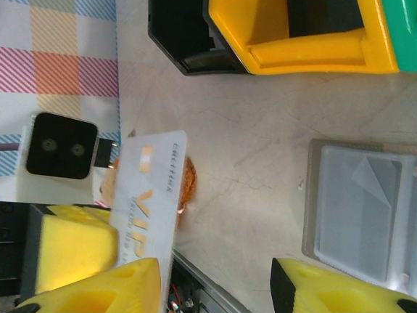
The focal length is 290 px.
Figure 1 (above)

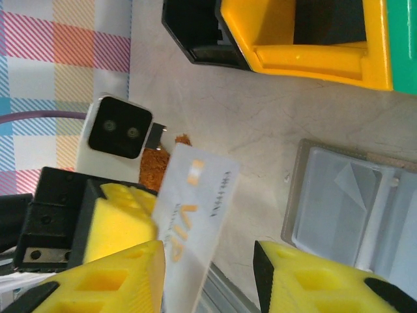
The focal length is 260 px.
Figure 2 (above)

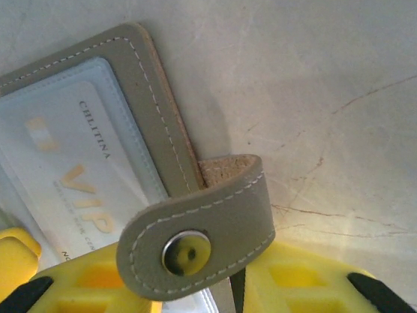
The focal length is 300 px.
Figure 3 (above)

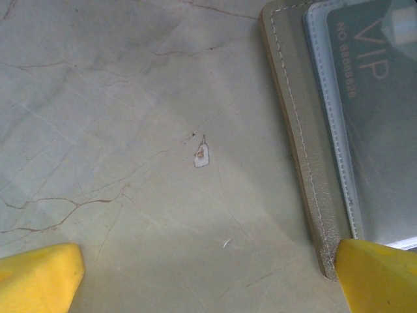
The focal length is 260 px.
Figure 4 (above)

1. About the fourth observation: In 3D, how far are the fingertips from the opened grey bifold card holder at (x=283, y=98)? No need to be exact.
6 centimeters
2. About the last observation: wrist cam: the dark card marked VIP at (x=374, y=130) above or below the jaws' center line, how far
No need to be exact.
up: 4 centimeters
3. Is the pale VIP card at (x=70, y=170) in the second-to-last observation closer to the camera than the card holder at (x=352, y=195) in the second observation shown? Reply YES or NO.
YES
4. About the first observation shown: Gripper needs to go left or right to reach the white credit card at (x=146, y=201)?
left
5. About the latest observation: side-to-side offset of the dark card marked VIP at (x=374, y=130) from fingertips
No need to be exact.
right: 6 centimeters
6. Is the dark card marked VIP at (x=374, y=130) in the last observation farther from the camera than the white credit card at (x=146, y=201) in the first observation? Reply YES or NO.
NO
